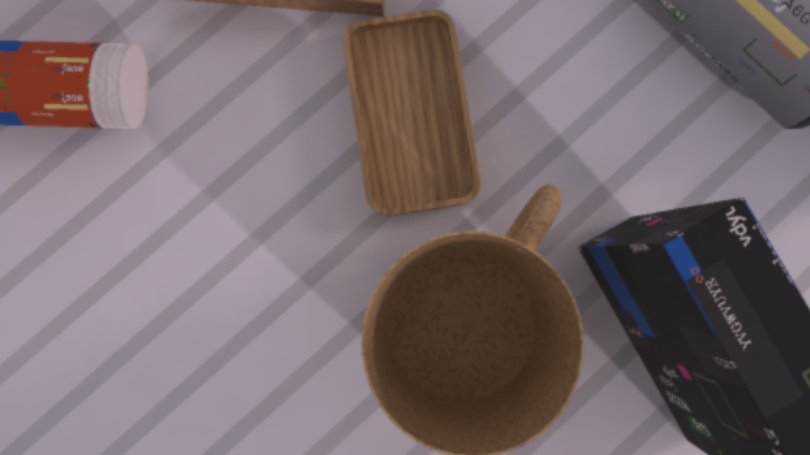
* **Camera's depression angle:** 88 deg
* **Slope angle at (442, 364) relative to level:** 0 deg
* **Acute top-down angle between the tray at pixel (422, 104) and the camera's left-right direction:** 81 deg
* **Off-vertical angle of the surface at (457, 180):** 90 deg
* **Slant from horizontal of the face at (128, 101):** 89 deg
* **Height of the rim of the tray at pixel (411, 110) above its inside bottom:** 1.1 cm
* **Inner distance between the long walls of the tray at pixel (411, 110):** 5.2 cm
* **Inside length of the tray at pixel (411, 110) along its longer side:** 9.6 cm
